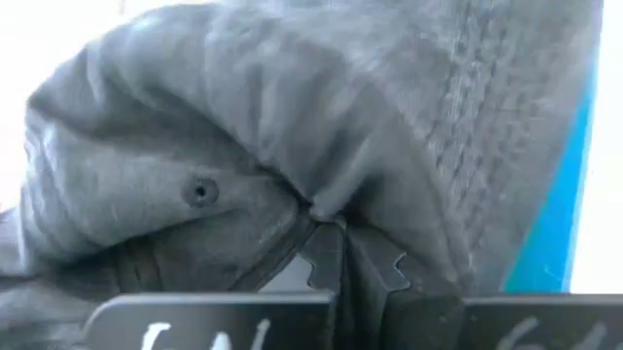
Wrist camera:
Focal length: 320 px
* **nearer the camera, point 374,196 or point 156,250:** Point 374,196
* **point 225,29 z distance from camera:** 3.8 inches
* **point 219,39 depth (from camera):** 3.8 inches
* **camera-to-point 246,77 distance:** 3.7 inches
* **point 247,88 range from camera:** 3.7 inches
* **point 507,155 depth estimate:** 4.2 inches
